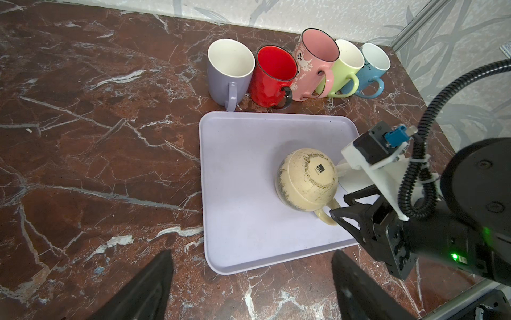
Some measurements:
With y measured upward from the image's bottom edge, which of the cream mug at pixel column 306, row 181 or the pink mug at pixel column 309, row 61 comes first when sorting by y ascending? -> The cream mug.
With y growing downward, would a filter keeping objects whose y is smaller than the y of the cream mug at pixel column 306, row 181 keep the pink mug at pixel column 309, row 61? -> Yes.
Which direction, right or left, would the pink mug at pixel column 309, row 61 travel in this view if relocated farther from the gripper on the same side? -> Right.
